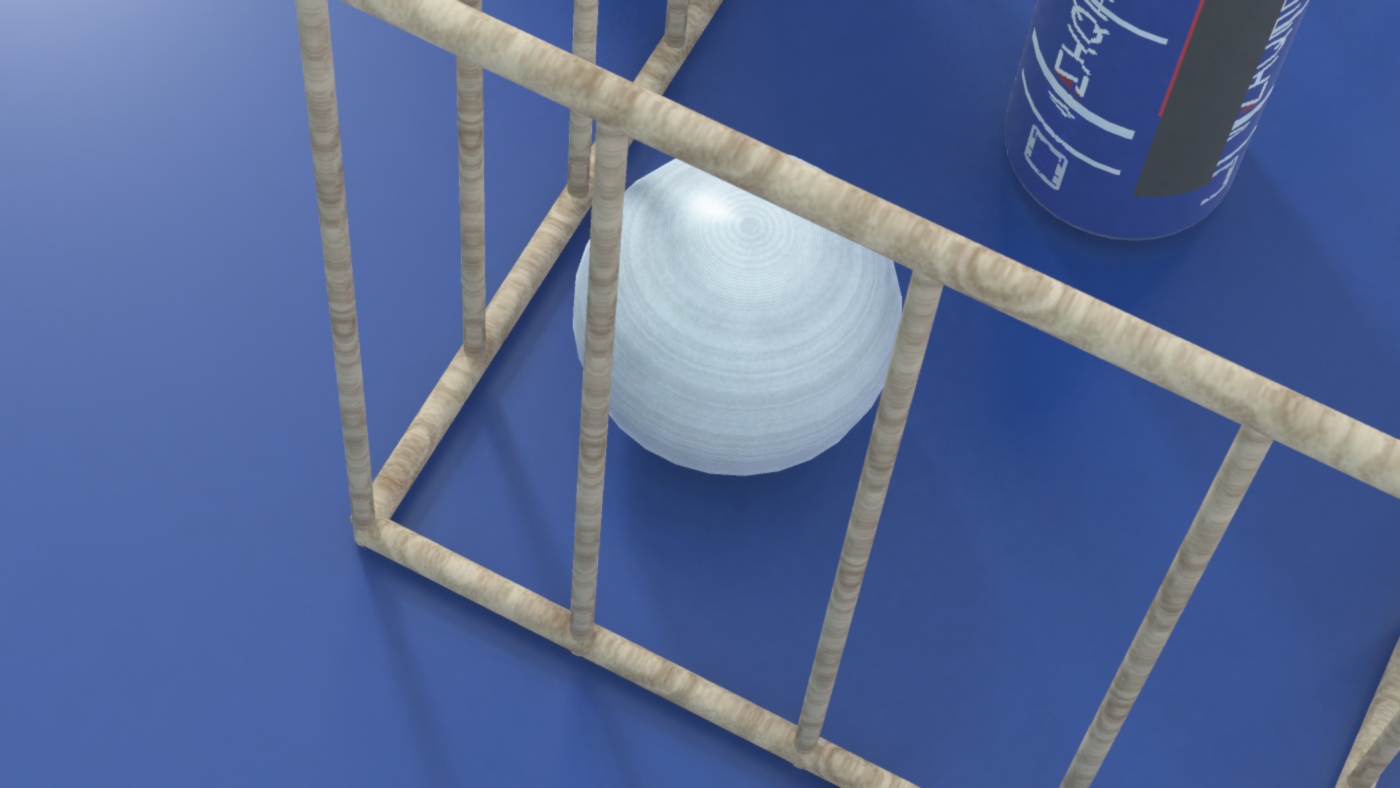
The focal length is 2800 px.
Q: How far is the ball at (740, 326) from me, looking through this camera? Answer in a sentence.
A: The scene depth at the ball at (740, 326) is 21.1 inches.
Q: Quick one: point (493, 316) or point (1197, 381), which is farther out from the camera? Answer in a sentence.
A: Of the pair point (1197, 381) and point (493, 316), the one farther out is point (493, 316).
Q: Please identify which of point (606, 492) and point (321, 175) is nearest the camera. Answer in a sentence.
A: Point (606, 492) and point (321, 175) differ in depth, and the closer of them is point (321, 175).
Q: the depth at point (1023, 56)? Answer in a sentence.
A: Point (1023, 56) is at a depth of 23.8 inches.
